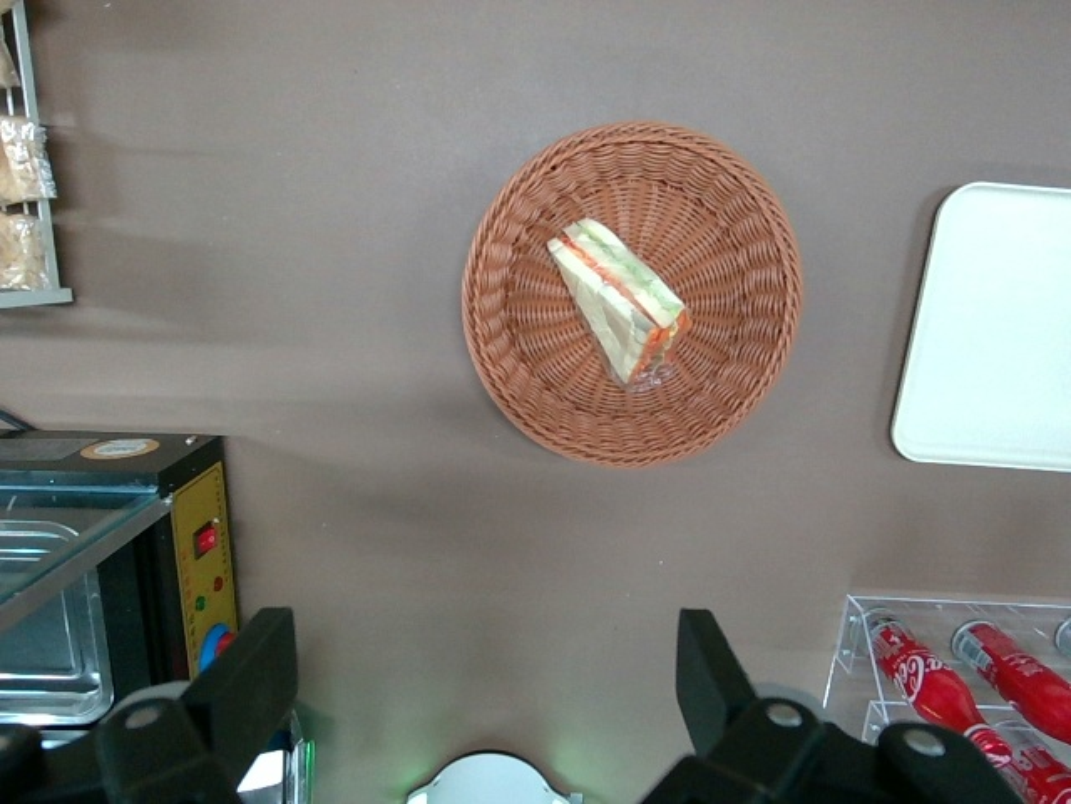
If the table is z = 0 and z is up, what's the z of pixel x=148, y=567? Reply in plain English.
Its height is 131 mm.
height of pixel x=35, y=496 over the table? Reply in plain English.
Its height is 125 mm.
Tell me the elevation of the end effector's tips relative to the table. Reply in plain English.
The tips are 468 mm up.
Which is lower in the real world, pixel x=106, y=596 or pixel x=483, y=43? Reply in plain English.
Pixel x=483, y=43 is lower.
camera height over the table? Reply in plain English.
The camera is at 615 mm.
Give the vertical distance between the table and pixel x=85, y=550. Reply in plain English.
Its height is 219 mm.
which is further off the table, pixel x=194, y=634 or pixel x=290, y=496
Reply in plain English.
It's pixel x=194, y=634.
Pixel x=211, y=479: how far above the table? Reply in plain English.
It's 39 mm up.
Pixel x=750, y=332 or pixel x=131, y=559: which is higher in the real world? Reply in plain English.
Pixel x=131, y=559 is higher.
